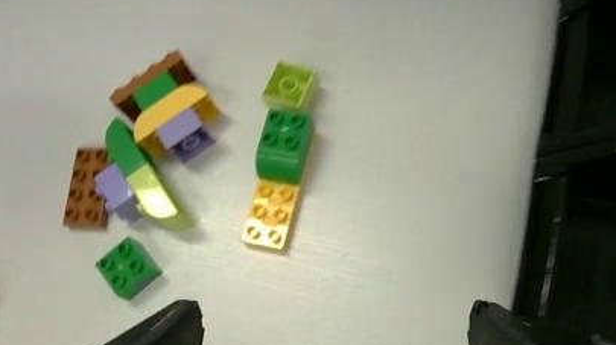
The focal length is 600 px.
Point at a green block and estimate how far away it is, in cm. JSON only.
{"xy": [288, 129], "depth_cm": 42.1}
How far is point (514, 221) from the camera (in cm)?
40.7
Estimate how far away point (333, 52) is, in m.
0.47
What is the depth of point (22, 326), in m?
0.44
